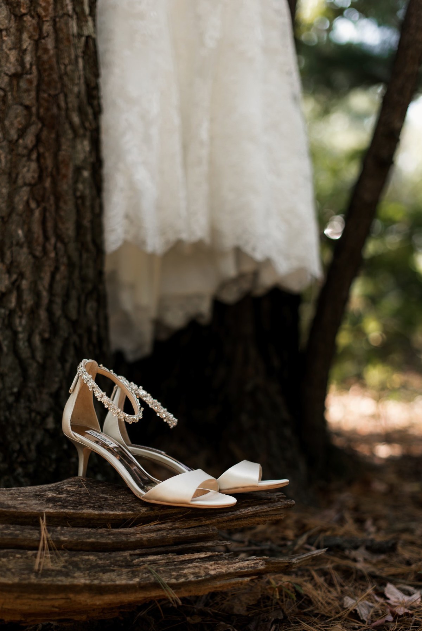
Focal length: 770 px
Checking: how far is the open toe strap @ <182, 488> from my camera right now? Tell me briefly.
About 32.9 inches.
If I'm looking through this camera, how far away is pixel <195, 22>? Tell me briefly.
Roughly 43.2 inches from the viewpoint.
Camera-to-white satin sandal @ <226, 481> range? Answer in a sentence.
The white satin sandal @ <226, 481> sits about 34.6 inches away.
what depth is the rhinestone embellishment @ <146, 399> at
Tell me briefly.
37.6 inches, roughly.
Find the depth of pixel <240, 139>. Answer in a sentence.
That's 43.2 inches.
